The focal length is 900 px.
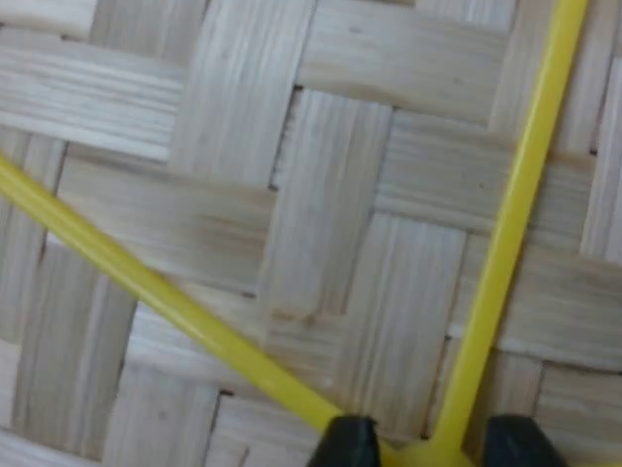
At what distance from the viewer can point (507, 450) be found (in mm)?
101

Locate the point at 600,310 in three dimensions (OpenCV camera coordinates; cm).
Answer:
(3.8, 1.0, 11.6)

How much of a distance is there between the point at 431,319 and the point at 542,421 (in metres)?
0.020

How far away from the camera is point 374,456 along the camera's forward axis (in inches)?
4.07

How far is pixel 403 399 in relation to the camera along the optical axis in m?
0.117

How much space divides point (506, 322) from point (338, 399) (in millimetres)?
25

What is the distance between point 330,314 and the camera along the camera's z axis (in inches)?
4.71

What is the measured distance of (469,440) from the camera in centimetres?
11.6

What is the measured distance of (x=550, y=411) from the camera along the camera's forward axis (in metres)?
0.117

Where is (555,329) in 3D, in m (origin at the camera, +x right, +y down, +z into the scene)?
(0.032, 0.013, 0.116)

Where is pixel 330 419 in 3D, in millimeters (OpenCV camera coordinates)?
(3, 25, 120)

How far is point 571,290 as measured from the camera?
0.117 meters

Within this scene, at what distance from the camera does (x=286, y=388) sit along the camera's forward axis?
4.72 inches

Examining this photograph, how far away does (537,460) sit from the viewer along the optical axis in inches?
3.85

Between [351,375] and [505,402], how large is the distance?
0.021 m
